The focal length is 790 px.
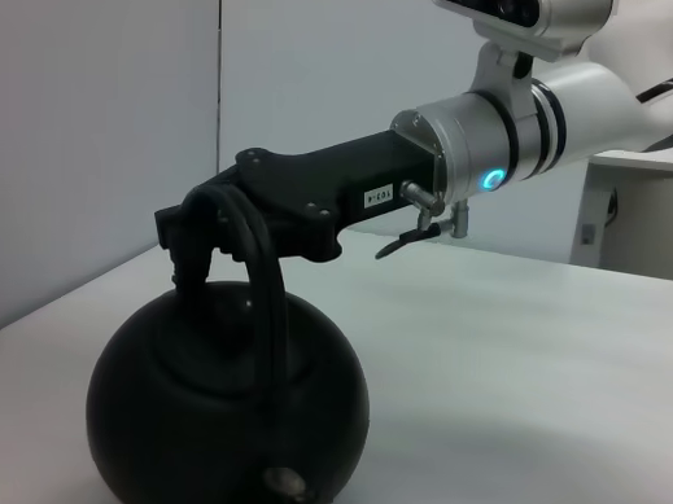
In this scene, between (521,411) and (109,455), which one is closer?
(109,455)

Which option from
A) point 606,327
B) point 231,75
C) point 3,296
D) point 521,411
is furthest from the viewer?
point 231,75

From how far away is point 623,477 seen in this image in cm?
45.6

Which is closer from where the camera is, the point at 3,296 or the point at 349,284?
the point at 3,296

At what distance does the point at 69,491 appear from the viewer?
411mm

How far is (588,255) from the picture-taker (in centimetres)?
189.6

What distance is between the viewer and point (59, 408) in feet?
1.603

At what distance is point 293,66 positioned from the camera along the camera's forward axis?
850mm

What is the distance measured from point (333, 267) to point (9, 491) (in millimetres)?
411

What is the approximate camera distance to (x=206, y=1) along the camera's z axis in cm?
81.7

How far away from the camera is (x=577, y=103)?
42.0 cm

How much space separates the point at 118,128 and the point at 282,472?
46.0 cm

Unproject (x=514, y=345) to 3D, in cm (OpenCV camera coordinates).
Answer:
(13.9, 7.3, 61.8)

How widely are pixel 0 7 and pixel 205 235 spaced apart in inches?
11.46

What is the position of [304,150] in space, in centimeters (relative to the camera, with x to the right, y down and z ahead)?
(-3.6, -11.2, 87.8)

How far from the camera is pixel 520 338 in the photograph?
63.2 cm

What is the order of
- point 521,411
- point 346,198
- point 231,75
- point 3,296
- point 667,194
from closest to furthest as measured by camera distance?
point 346,198, point 521,411, point 3,296, point 231,75, point 667,194

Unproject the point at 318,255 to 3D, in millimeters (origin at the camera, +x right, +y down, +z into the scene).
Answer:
(-9, 2, 373)

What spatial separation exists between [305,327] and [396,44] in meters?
0.515

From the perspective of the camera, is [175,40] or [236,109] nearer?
[175,40]

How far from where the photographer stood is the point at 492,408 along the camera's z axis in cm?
52.2

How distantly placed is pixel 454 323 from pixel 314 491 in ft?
1.133

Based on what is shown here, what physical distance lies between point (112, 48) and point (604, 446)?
0.491 m
